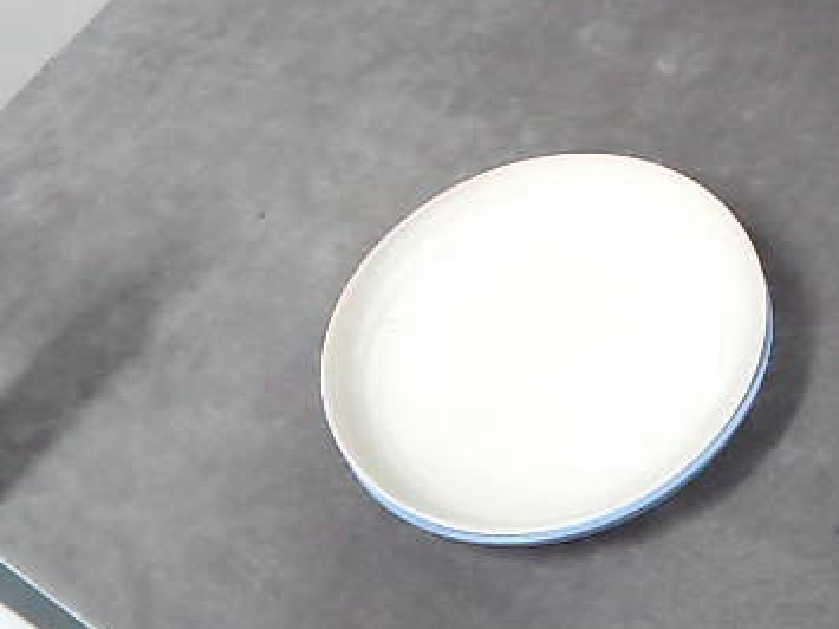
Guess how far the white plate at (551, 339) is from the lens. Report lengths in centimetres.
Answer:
49.4 cm.
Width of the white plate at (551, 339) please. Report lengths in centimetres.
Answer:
20.0 cm.
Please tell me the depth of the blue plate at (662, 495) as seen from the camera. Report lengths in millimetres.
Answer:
411 mm.
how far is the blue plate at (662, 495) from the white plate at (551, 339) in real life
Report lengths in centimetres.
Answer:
11.2 cm.
